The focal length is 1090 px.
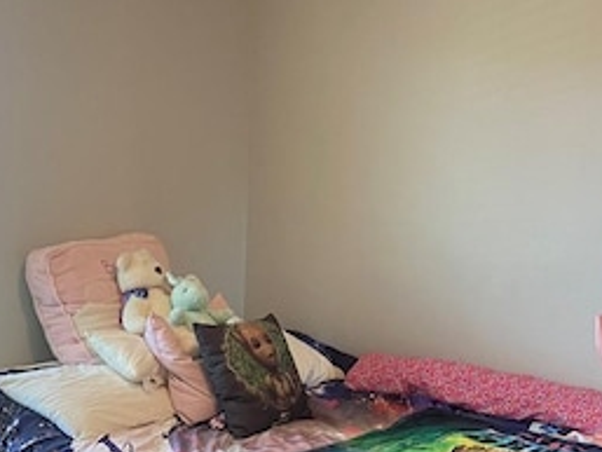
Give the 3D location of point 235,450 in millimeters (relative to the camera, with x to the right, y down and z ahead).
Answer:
(-178, 613, 2928)

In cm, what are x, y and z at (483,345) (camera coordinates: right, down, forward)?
(61, 41, 372)

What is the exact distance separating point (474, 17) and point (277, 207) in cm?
104

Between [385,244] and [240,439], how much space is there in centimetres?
117

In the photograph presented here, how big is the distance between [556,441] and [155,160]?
1.75 meters

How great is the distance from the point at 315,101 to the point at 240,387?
1.39 meters

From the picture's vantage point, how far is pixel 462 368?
3598mm

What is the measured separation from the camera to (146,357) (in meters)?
3.25

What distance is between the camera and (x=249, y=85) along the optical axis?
432 centimetres

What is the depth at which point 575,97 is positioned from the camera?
3524mm

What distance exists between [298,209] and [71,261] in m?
1.02

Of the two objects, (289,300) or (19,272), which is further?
(289,300)

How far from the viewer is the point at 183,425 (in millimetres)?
3118

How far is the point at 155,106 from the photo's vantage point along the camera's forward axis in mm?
3959

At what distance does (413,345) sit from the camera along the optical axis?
3.91 meters

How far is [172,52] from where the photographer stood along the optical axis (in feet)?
13.2

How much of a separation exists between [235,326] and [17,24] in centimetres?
120

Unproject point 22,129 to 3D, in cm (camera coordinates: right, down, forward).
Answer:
(-91, -31, 354)

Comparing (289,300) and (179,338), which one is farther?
(289,300)

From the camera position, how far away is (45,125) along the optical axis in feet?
11.8

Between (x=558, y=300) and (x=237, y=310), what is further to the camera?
(x=237, y=310)
